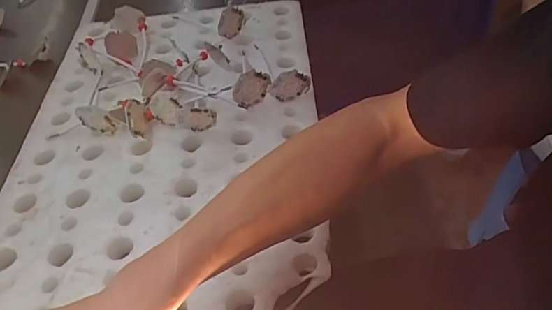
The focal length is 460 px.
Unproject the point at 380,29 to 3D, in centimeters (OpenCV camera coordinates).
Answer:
(22.4, -26.9, 99.0)

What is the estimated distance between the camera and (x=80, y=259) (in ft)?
1.487

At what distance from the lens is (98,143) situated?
55.5 centimetres

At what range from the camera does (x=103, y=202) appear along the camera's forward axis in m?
0.497

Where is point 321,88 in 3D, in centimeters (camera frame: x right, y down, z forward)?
(10.3, -15.3, 105.5)

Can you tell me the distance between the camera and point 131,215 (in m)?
0.481

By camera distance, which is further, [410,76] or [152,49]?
[410,76]

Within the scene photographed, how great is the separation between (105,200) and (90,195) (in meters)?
0.020

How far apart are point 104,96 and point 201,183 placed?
19.9 cm

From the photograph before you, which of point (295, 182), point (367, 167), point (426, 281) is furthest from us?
point (426, 281)

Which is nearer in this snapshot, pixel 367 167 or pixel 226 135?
pixel 367 167

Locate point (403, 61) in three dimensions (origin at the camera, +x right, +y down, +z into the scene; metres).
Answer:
(0.319, -0.233, 1.155)

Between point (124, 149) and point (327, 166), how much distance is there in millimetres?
288

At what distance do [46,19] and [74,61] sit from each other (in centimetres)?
25.8

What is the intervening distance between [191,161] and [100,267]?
147 millimetres

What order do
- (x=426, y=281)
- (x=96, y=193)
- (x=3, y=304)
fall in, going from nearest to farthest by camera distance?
(x=3, y=304)
(x=96, y=193)
(x=426, y=281)

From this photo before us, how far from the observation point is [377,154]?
0.389 m

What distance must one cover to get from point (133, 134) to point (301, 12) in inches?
14.77

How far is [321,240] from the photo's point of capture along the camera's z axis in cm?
45.0

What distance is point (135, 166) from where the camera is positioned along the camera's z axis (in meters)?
0.525

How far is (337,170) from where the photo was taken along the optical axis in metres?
0.361

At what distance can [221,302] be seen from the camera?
1.352 ft

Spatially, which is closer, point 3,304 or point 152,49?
point 3,304
